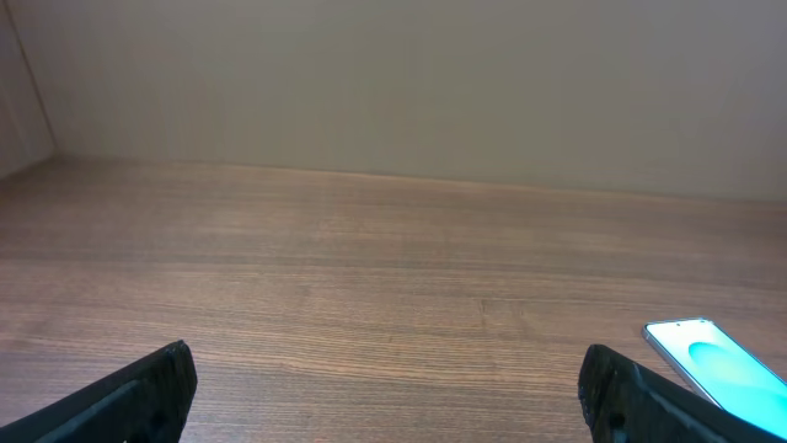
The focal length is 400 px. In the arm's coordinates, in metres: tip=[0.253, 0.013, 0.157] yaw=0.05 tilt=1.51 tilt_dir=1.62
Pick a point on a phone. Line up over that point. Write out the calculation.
Phone: at (728, 375)
Going straight down, the gripper lands: below the picture
Error right in the picture ≈ 0.272 m
Error up in the picture ≈ 0.144 m
Picture right, in the arm's axes = (cos(yaw), sin(yaw)) = (cos(0.05), sin(0.05)) = (0.999, 0.050)
Picture up, in the arm's axes = (-sin(yaw), cos(yaw)) = (-0.050, 0.999)
Move = error right · picture right + error up · picture up = 0.272 · (0.999, 0.050) + 0.144 · (-0.050, 0.999) = (0.265, 0.157) m
New position = tip + move = (0.253, 0.013) + (0.265, 0.157) = (0.518, 0.170) m
Distance to move = √(0.265² + 0.157²) = 0.308 m
Already lined up (within 0.02 m)? 0.308 ≥ 0.02, so no
